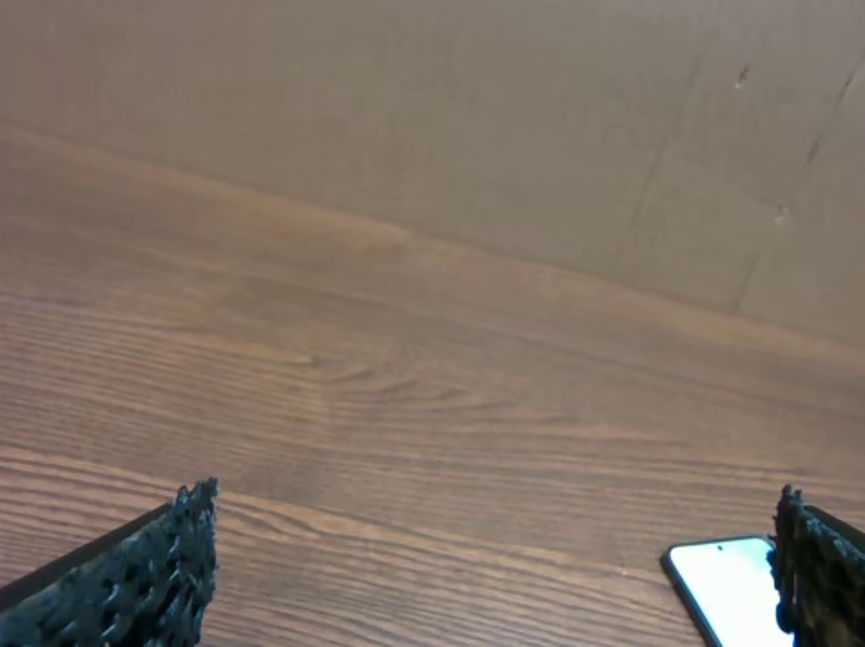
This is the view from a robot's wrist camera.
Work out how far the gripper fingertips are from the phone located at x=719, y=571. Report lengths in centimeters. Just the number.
27.2

